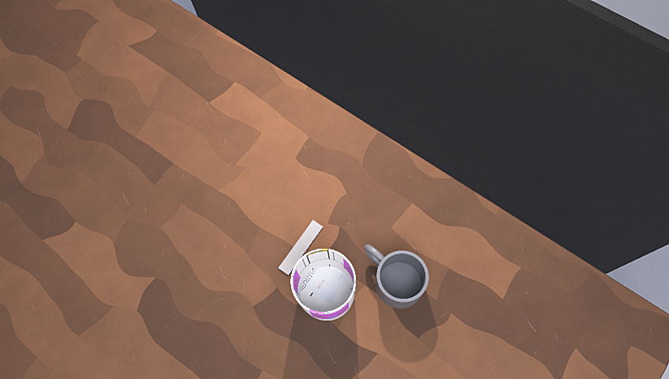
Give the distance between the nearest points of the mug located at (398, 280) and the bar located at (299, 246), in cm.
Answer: 8.1 centimetres.
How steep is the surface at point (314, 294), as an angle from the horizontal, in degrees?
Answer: 0 degrees.
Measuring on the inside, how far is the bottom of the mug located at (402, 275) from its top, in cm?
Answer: 5.7 centimetres.
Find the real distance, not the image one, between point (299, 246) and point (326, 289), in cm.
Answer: 7.9 centimetres.
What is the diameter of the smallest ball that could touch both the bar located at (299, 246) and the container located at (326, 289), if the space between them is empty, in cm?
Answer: 2.3 centimetres.
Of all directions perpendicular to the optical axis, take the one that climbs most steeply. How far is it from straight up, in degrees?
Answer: 70 degrees.
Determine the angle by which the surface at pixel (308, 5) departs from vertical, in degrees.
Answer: 0 degrees.
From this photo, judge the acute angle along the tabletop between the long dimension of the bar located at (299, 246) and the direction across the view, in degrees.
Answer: 56 degrees.
